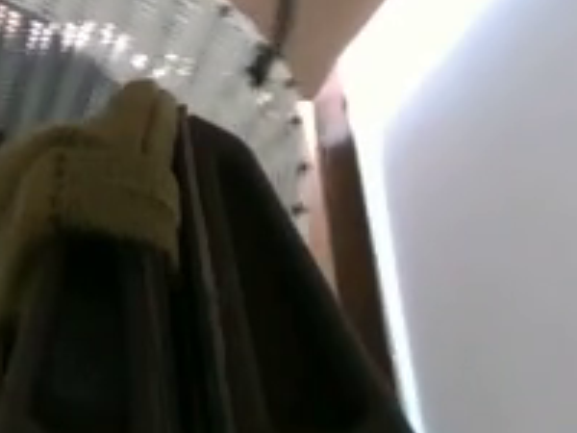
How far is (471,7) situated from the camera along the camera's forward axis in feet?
3.384

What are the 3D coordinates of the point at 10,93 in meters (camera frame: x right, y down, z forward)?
(-0.240, -0.105, 0.775)

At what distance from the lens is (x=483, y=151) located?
3.277 ft

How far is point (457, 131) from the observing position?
103.6 cm

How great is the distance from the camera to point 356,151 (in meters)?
1.216

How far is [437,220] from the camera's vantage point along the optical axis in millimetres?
1057

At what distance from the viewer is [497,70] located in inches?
38.63

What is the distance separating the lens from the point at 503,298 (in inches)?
38.18

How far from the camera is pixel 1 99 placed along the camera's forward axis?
78.0 cm

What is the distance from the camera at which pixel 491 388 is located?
0.969 m
